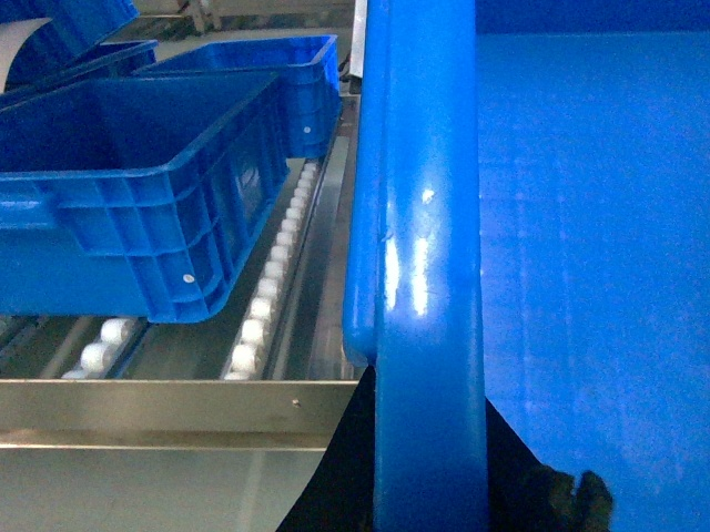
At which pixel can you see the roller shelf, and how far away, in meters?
[267, 311], 0.482 meters

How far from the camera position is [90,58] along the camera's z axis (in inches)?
38.12

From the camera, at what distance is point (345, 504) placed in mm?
62

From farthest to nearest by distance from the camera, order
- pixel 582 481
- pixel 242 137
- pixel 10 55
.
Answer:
1. pixel 10 55
2. pixel 242 137
3. pixel 582 481

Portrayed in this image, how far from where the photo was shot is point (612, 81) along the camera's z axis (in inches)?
10.25

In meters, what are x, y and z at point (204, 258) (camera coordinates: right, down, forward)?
(-0.160, -0.016, 0.442)

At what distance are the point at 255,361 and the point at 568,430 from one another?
305 mm

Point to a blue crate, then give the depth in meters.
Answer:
[145,200], 0.371 meters

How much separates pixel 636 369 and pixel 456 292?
190 millimetres

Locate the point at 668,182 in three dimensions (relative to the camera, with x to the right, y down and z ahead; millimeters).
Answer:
(163, -50, 239)

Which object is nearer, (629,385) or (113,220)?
(629,385)

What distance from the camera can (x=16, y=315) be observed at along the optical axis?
462 mm

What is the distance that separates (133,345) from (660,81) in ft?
1.667

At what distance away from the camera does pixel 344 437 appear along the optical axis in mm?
70

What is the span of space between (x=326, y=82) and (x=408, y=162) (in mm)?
839

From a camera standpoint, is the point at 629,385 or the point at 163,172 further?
the point at 163,172

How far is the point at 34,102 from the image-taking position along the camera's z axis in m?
0.628

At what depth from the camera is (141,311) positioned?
0.455m

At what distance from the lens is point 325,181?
798mm
